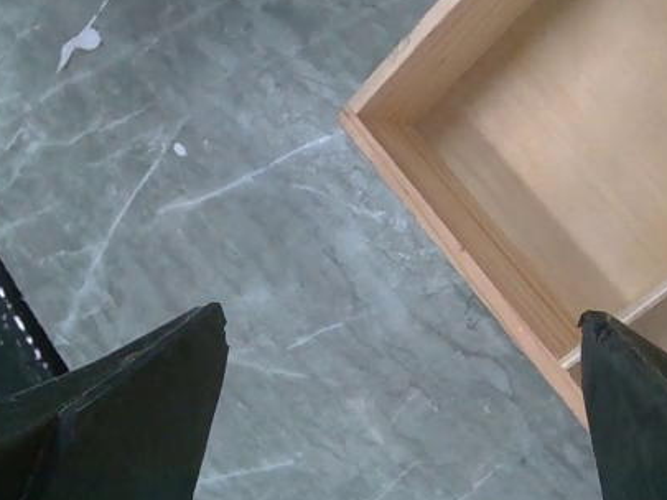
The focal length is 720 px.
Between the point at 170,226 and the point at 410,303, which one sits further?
the point at 170,226

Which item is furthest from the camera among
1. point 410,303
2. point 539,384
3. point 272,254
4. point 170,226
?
point 170,226

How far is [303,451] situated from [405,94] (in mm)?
165

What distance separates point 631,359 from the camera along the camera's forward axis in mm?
107

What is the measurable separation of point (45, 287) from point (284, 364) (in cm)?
15.3

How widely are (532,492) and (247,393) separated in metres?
0.14

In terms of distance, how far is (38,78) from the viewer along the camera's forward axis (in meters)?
0.39

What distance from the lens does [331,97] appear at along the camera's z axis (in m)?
0.30

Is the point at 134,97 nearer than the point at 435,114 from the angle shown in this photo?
No

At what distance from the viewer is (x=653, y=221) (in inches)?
9.22

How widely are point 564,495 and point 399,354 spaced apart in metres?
0.08

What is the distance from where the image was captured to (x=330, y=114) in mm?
301

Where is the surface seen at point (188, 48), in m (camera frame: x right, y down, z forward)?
(-0.065, -0.093, 0.337)

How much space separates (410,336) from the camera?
0.949 ft

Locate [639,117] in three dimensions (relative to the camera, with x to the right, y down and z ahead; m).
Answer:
(0.105, -0.046, 0.234)

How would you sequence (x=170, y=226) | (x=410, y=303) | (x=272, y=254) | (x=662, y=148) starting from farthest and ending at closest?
(x=170, y=226)
(x=272, y=254)
(x=410, y=303)
(x=662, y=148)

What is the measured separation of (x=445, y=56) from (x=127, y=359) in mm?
167

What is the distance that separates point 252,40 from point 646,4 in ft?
0.55

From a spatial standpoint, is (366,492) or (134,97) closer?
(366,492)

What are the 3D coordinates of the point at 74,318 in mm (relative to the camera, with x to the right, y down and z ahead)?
(-132, 35, 389)

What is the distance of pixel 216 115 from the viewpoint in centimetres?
33.2

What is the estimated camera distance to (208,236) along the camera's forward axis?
33.9 cm

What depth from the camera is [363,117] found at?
0.788 feet
